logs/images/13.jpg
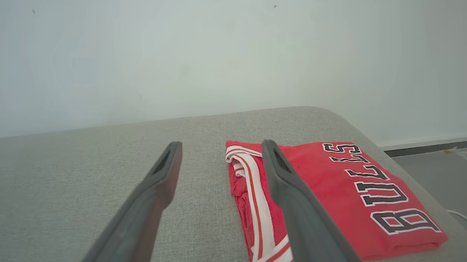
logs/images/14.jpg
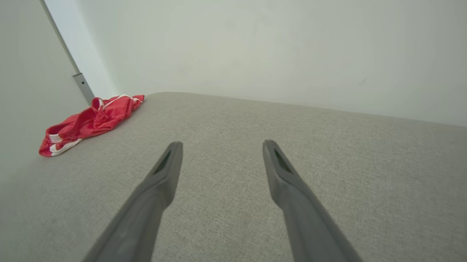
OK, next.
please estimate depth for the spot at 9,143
759 mm

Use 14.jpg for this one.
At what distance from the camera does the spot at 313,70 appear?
508 mm

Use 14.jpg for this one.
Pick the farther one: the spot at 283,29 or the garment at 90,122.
the spot at 283,29

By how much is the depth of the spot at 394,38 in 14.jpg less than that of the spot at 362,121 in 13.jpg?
261 mm

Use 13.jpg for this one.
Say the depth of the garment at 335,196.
209 mm

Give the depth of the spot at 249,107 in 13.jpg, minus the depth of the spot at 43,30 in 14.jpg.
-223 mm

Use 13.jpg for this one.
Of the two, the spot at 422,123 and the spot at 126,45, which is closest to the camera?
the spot at 126,45

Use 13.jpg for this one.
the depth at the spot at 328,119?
426 mm

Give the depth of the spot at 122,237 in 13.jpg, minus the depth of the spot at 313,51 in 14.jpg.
-432 mm

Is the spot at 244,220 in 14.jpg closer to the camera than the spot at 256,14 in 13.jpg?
yes

